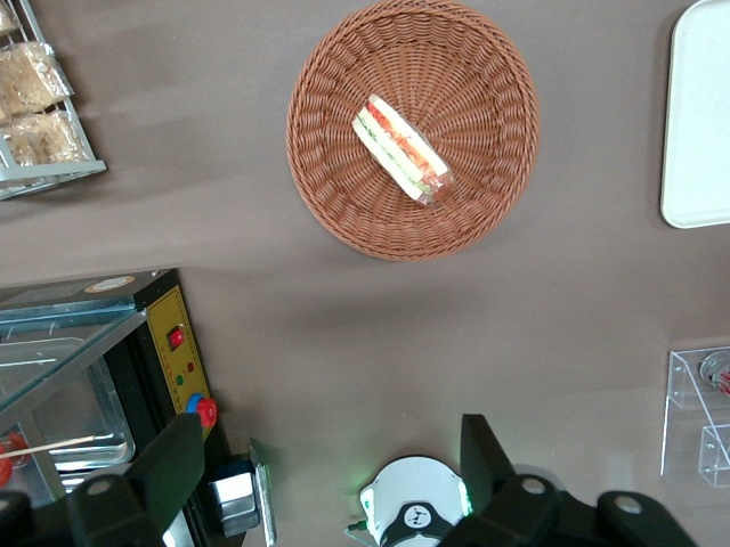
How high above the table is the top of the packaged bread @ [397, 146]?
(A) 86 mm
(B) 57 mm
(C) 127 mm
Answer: C
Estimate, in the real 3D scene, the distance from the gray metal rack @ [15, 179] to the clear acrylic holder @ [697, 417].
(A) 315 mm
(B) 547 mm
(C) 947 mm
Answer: C
